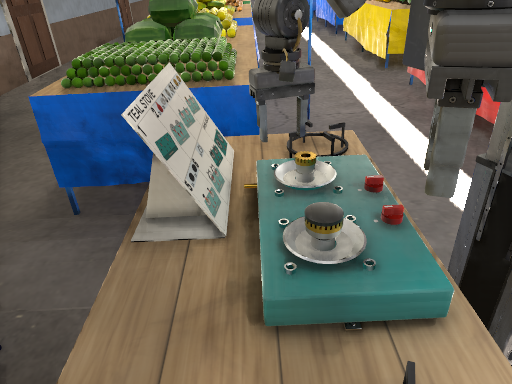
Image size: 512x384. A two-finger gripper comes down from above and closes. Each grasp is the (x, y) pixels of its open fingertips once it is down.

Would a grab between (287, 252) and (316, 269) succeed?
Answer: No

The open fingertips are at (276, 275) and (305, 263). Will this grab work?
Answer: No

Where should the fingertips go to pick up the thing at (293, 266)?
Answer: [[275, 262], [305, 279]]

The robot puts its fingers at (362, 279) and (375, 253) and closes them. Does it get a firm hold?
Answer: Yes

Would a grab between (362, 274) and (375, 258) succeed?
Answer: Yes

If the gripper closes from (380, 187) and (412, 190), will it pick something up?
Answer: No

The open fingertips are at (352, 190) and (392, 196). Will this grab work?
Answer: No

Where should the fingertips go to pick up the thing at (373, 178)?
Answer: [[358, 187], [389, 188]]

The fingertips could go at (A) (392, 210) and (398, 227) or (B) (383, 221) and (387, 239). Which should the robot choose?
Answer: A

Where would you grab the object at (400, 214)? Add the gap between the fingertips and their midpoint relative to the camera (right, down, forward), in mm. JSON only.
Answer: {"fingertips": [[376, 218], [408, 220]], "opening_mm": 52, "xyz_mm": [236, 47, 655]}

